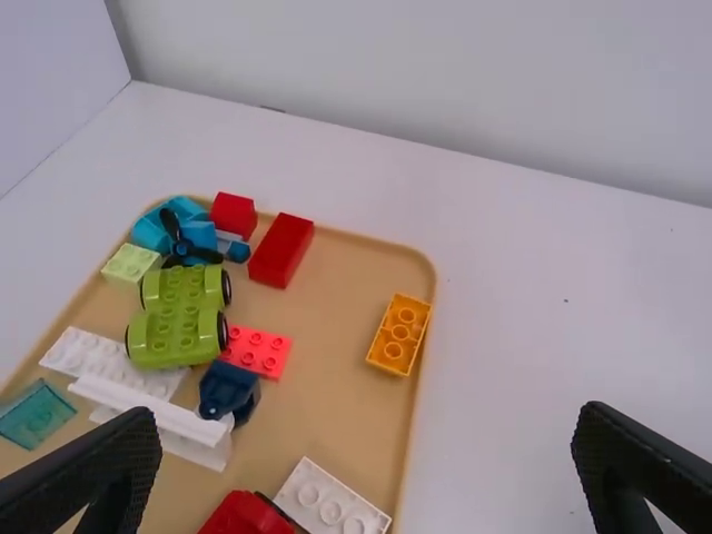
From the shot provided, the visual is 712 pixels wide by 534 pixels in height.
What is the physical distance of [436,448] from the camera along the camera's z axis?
295mm

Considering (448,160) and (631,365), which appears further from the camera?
(448,160)

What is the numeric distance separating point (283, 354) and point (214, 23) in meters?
0.393

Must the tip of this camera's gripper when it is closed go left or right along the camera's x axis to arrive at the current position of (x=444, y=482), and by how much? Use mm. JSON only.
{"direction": "right", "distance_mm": 51}

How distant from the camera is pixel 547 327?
36.4 cm

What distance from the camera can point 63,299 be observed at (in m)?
0.340

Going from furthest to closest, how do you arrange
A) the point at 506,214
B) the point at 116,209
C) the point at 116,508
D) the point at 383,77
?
the point at 383,77, the point at 506,214, the point at 116,209, the point at 116,508

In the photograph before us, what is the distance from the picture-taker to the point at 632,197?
483 millimetres

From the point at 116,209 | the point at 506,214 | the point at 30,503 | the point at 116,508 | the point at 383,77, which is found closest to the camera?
the point at 30,503

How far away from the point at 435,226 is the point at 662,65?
0.264 metres

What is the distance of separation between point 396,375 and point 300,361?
0.072 meters

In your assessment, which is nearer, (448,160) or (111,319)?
(111,319)

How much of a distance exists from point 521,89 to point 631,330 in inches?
10.53

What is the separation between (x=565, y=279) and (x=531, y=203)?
3.99 inches

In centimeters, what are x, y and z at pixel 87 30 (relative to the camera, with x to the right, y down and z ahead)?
(-29.2, -25.2, 45.1)

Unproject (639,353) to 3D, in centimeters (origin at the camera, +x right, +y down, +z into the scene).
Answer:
(22.7, 6.8, 35.7)

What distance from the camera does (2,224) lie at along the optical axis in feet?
1.252

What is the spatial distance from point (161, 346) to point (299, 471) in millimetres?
120

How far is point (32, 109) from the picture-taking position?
41.0cm

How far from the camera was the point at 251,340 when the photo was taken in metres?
0.315

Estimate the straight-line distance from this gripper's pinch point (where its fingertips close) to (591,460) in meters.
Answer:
0.047

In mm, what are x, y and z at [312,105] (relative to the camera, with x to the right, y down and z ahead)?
(-66, -204, 531)

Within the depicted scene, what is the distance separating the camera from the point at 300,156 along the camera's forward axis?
0.474 meters

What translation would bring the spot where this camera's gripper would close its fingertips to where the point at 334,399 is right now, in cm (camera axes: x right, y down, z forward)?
(-2.3, 5.7, 21.3)

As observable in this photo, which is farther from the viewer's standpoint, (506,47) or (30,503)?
(506,47)

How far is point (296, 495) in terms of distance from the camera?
25.6cm

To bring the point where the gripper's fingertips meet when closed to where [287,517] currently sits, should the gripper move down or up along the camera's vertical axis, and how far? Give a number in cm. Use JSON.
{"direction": "down", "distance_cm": 10.8}
